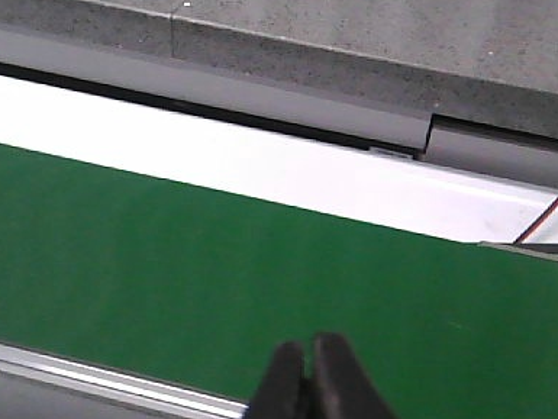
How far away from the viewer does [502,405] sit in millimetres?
338

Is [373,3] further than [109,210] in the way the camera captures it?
Yes

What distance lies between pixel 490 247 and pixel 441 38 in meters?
0.241

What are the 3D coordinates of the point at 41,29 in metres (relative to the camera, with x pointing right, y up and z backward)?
(-0.207, 0.157, -0.631)

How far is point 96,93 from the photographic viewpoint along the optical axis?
26.27 inches

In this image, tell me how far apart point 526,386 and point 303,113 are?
13.56 inches

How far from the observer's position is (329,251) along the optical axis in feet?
1.364

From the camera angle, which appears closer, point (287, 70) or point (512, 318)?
point (512, 318)

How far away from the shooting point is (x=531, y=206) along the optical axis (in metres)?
0.580

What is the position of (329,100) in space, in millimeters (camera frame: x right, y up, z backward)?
(44, 94, -614)

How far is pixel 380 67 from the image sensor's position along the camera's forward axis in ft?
1.859

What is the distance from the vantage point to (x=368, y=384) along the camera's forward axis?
0.093m

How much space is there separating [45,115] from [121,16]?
11.2 cm

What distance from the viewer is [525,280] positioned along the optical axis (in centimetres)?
40.8

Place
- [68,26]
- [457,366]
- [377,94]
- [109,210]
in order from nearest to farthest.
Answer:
[457,366] < [109,210] < [377,94] < [68,26]

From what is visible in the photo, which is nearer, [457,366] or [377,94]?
[457,366]

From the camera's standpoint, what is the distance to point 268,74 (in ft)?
1.958

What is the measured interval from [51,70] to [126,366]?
399 mm

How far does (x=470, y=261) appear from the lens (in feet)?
1.368

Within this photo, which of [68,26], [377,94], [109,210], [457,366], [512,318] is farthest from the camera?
[68,26]

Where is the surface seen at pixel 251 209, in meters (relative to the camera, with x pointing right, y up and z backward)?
(-0.017, 0.000, -0.440)

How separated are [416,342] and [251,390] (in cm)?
9.0

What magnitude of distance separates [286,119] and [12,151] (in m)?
0.249
